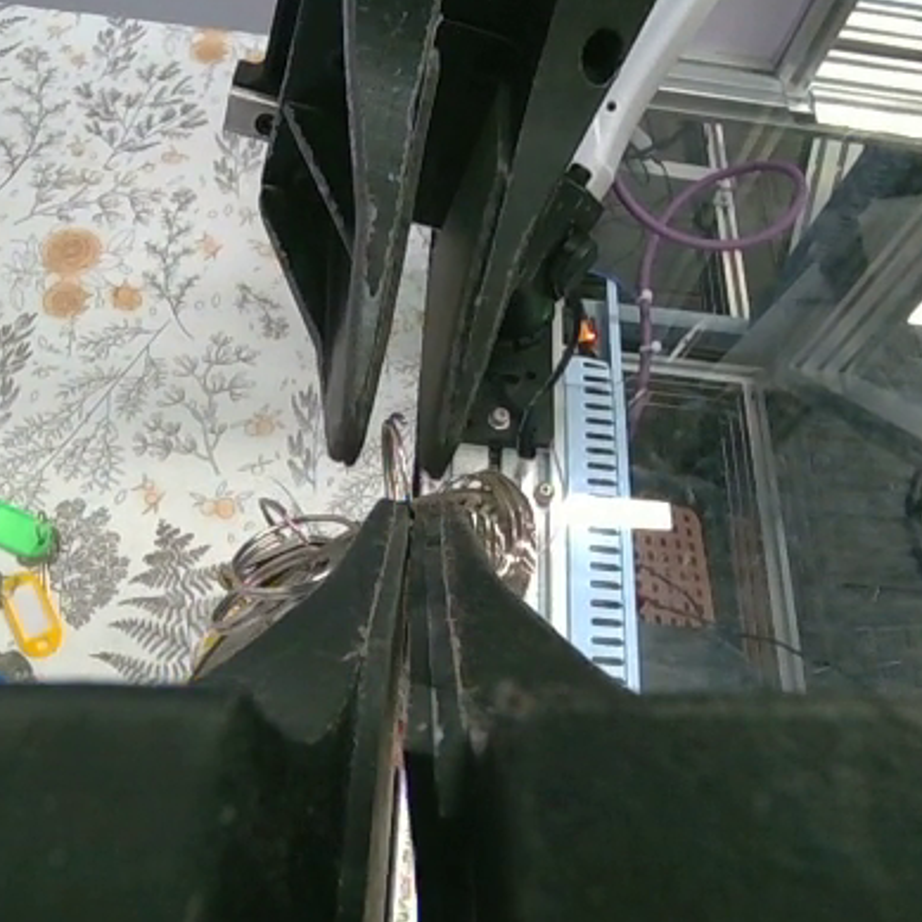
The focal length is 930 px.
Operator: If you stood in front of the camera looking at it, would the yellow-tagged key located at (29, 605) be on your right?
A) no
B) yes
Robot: B
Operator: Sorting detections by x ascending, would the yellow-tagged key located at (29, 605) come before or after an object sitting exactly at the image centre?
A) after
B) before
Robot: B
